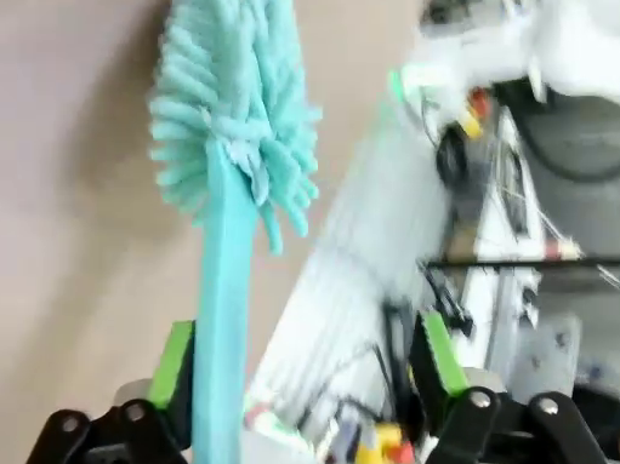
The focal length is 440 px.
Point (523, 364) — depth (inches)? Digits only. 39.1
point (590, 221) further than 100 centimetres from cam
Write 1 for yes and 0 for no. 1
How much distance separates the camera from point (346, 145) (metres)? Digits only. 0.472
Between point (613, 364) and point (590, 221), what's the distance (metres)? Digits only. 1.125
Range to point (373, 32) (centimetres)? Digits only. 52.2
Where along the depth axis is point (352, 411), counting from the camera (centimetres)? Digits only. 69.1
